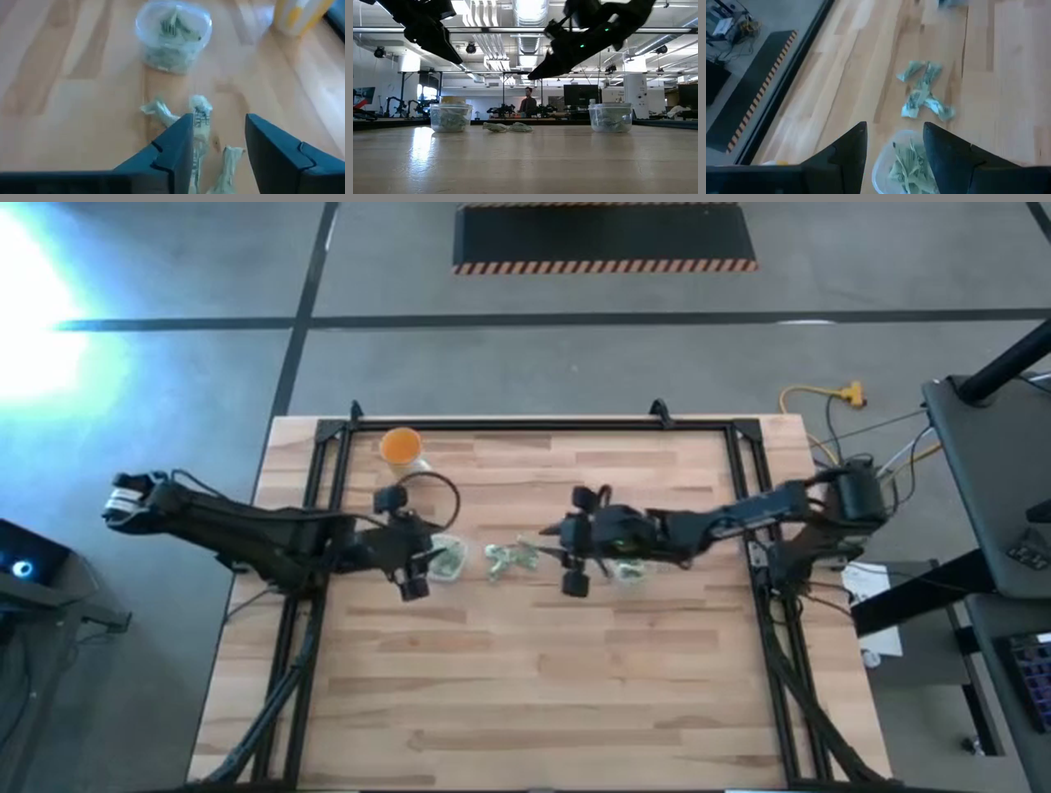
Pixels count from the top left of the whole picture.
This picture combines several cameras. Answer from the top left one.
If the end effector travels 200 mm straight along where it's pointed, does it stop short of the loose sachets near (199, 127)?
nope
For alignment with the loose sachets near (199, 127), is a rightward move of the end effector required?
nope
